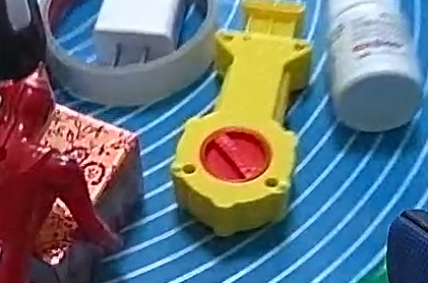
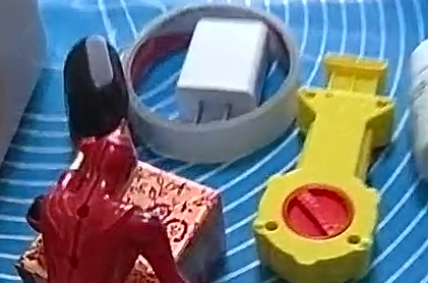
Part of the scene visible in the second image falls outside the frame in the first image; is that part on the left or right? Left
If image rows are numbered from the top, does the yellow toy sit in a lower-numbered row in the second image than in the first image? No
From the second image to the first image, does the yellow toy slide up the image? Yes
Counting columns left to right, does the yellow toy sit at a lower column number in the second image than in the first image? No
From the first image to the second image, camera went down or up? Up
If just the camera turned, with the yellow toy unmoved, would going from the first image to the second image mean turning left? Yes
